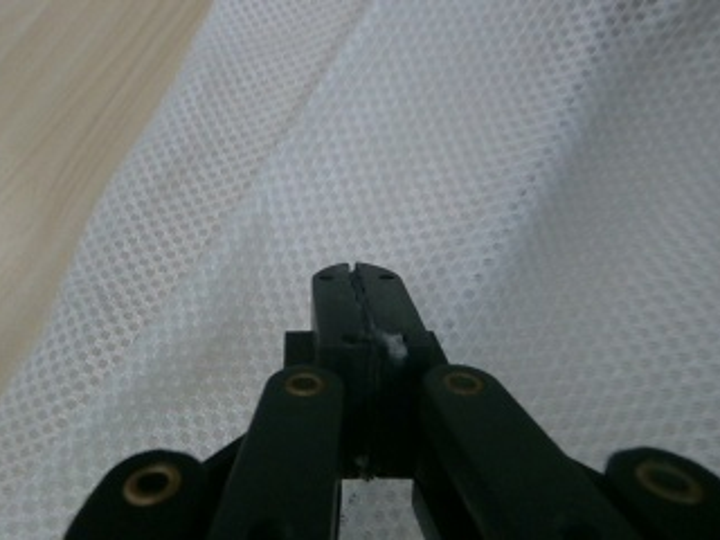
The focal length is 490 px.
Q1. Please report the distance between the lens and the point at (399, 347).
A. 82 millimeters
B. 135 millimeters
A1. A.

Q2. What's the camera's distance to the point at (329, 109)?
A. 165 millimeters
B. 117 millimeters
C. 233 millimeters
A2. A.

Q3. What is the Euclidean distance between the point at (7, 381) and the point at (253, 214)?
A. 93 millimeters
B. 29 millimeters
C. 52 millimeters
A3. A.

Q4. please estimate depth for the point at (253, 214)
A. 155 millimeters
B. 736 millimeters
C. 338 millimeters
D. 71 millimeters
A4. A.

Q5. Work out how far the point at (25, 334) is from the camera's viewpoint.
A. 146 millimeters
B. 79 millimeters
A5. A.

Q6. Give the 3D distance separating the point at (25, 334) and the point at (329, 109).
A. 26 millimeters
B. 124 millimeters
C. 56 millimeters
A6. B.

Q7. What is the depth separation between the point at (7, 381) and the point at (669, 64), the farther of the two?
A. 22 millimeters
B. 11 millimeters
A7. A.

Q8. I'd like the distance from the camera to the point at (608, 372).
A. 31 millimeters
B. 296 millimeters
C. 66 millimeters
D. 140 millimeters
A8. D.

